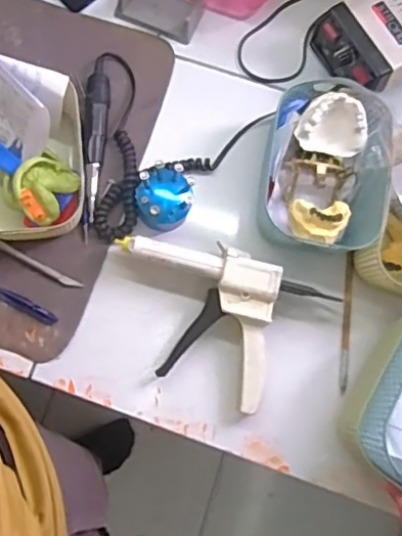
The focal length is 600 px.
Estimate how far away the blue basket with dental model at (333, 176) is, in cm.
63.7
